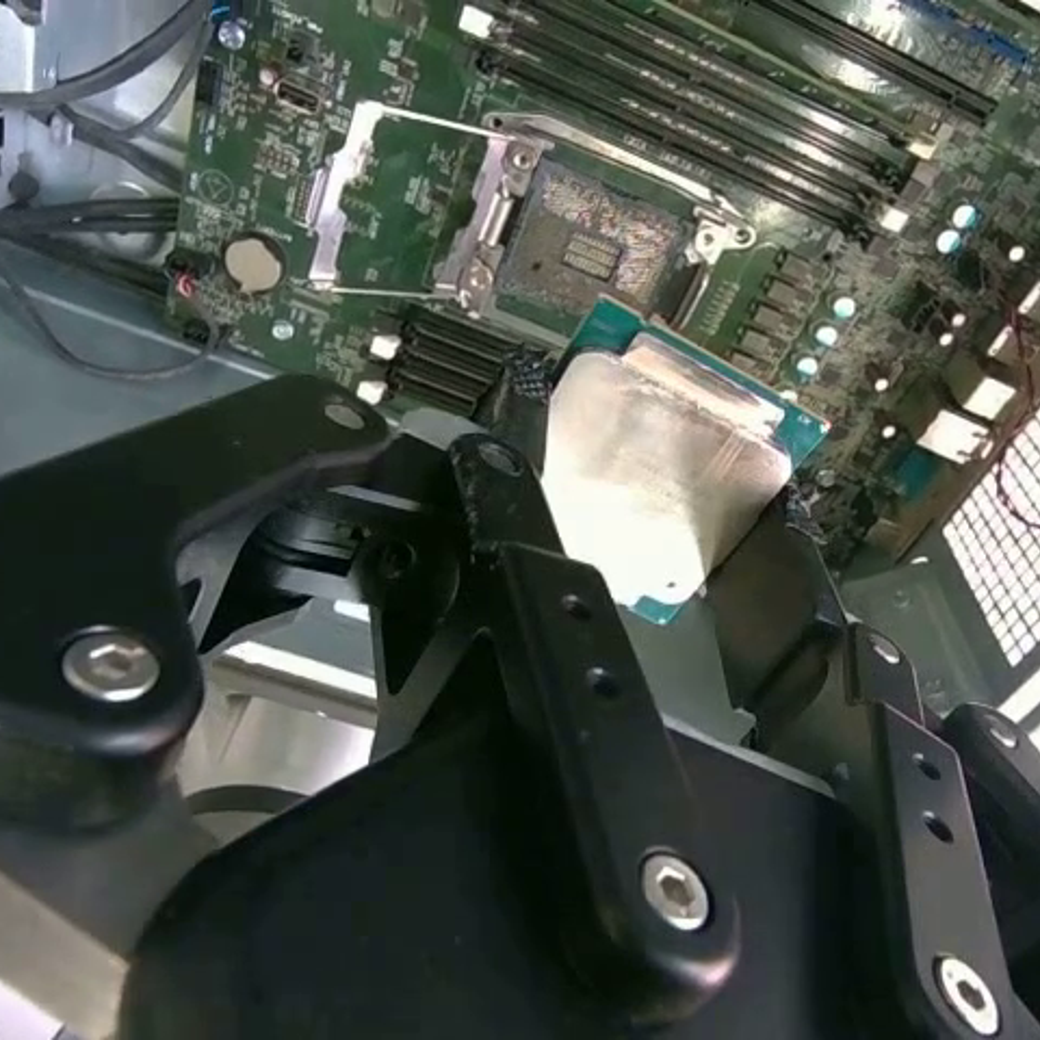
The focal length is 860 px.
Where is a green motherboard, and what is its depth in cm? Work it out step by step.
Pixel: (822, 185)
Edge pixels: (242, 47), (1008, 310)
Span in the image = √((1008 − 242)² + (310 − 47)²) = 810 px
Physical span ≈ 27.9 cm
Depth = focal length × physical span ÷ span in the image = 860 × 27.9 ÷ 810 = 29.6 cm
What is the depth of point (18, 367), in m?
0.28
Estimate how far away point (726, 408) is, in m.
0.14
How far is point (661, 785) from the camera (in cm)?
7.0
